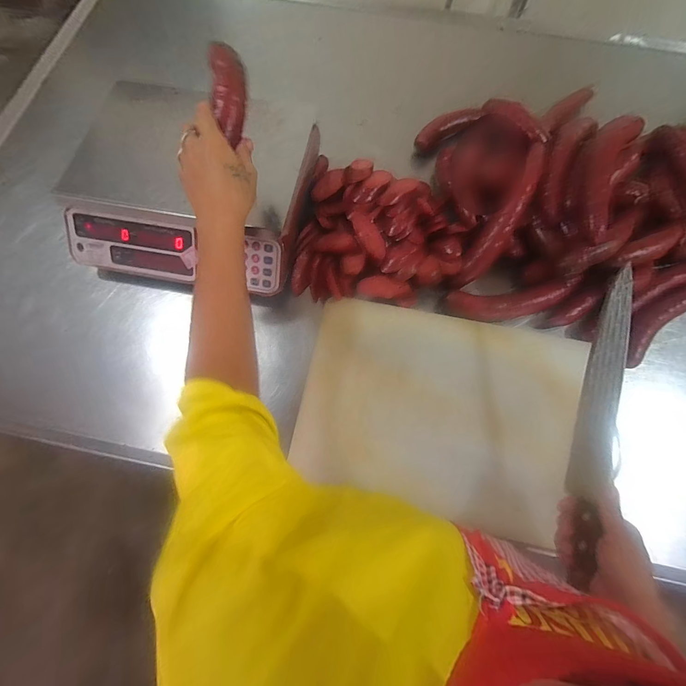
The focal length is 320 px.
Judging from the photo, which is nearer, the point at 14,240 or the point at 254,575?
the point at 254,575

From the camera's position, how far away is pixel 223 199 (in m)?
0.32

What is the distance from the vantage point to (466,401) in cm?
47.2

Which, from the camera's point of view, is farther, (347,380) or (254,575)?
(347,380)

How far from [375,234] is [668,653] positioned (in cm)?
49.3

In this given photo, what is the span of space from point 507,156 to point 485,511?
1.788ft

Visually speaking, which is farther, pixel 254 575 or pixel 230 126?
pixel 230 126

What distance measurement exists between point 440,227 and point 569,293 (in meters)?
0.24

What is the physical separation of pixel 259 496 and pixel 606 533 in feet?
1.17

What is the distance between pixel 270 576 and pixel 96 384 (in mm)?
490

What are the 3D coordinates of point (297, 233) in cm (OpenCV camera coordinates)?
(-7.7, -18.7, 55.1)

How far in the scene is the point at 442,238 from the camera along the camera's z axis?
20.57 inches

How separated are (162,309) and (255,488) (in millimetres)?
433

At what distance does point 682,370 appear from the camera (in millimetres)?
525

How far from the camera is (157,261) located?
507 millimetres

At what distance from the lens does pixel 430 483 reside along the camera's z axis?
0.44 metres

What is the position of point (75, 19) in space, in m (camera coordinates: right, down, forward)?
(-0.633, -0.767, 0.760)

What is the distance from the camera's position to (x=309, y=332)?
53.3 centimetres

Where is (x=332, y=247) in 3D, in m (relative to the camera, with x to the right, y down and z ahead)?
(-0.017, -0.154, 0.517)

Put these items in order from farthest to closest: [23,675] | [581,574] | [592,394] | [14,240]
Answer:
[23,675], [14,240], [592,394], [581,574]

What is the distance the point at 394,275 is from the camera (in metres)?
0.51

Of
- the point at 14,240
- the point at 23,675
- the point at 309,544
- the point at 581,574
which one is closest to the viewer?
the point at 309,544

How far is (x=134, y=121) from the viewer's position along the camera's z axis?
0.52m
